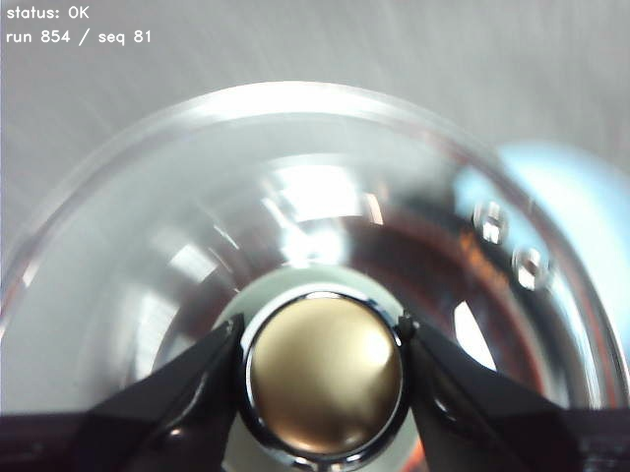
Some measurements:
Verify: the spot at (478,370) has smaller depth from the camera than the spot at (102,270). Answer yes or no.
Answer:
yes
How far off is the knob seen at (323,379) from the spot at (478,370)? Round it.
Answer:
approximately 3 cm
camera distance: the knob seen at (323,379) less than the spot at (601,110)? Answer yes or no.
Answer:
yes
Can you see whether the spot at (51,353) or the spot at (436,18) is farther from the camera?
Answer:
the spot at (436,18)
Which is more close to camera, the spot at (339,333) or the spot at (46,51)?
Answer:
the spot at (339,333)
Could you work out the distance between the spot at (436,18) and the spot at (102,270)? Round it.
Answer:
approximately 48 cm
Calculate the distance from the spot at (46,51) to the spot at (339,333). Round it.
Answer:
approximately 55 cm
